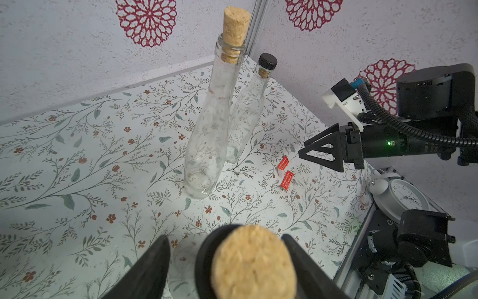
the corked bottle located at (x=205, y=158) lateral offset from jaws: left: 1.4 in
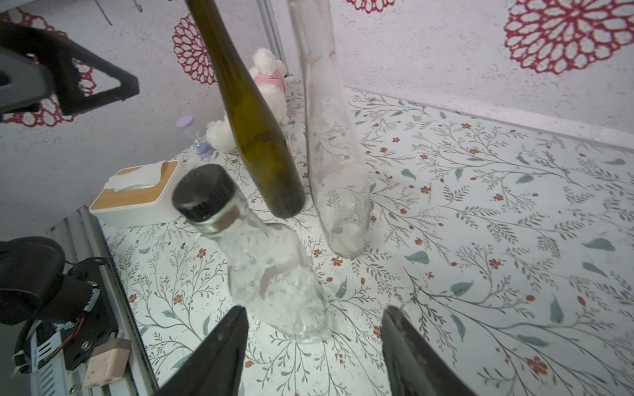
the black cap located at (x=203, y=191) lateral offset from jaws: left: 2.1 in
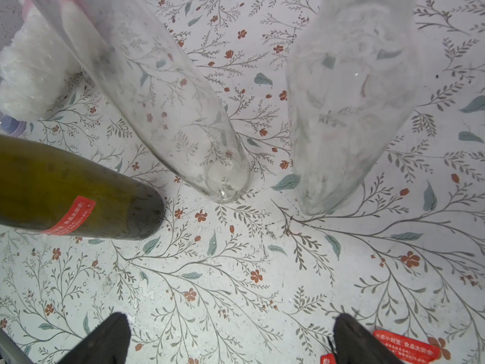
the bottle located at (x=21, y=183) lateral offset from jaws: left: 6.6 in
